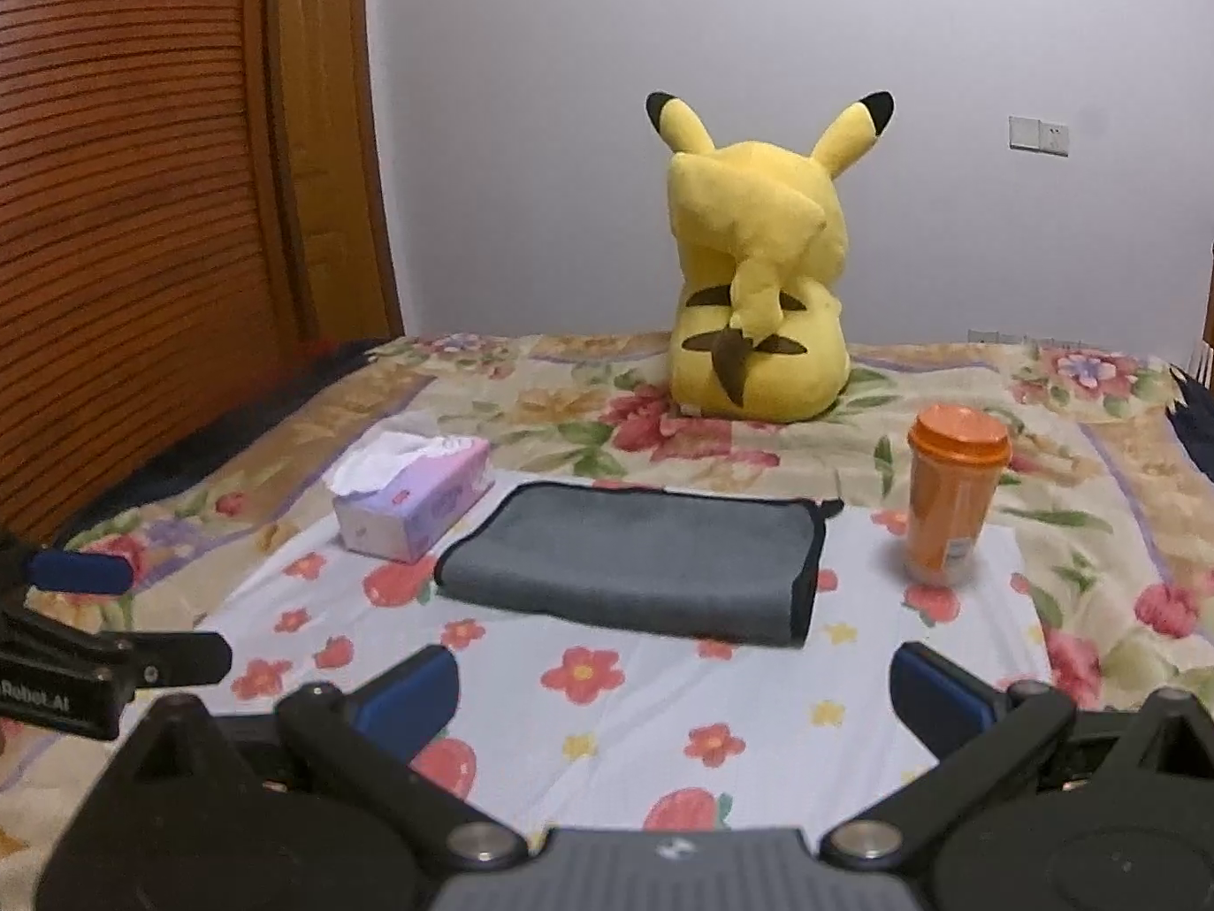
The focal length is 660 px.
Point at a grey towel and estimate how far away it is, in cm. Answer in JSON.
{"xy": [628, 559], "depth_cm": 53.0}
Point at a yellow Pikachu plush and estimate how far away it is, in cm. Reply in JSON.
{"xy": [755, 212], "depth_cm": 69.5}
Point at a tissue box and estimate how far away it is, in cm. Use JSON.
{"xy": [401, 519], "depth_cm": 53.1}
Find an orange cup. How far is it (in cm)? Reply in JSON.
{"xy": [962, 452], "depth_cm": 43.9}
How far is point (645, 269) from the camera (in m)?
1.799
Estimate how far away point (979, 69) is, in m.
1.293
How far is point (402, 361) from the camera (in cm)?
103.9
